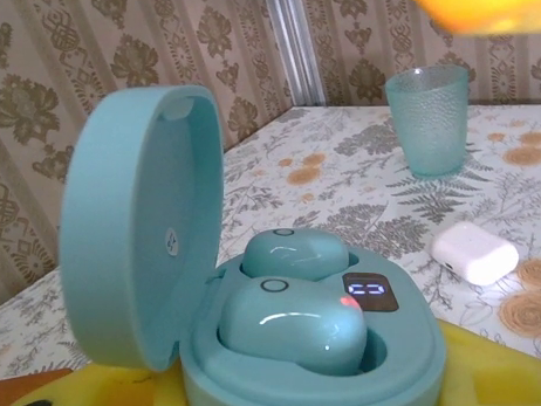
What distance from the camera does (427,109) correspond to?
399 mm

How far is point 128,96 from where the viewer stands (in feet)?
0.202

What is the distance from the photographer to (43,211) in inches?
20.13

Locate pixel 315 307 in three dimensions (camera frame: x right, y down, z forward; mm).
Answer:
(6, 14, 63)

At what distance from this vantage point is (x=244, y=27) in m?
0.694

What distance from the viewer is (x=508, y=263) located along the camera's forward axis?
0.304 metres

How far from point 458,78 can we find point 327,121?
0.271m

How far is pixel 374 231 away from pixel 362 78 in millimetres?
405

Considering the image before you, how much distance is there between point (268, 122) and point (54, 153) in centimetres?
34.9

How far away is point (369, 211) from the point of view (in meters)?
0.433

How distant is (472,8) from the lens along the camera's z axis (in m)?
0.076

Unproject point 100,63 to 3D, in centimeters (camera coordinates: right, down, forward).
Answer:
(-19.7, -16.2, 53.7)

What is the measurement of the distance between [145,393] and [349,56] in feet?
2.370

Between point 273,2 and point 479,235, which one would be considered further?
point 273,2

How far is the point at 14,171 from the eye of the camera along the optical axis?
0.485 m

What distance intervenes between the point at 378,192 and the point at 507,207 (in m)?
0.124

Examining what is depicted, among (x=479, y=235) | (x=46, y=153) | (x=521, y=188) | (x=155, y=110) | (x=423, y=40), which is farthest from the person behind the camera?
(x=423, y=40)

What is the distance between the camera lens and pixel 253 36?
712mm

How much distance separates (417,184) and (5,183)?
0.416 meters

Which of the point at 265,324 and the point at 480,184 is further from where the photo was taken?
the point at 480,184

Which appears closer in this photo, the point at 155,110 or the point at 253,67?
the point at 155,110

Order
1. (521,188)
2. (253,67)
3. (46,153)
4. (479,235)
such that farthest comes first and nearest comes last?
(253,67) → (46,153) → (521,188) → (479,235)

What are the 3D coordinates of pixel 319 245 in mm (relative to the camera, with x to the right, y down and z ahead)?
(9, 8, 87)
